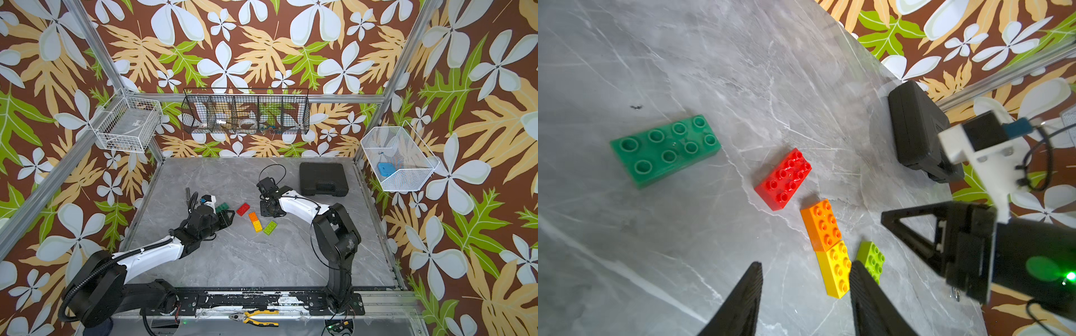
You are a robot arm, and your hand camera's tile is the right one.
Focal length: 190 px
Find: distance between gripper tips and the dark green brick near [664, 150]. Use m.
roughly 0.130 meters

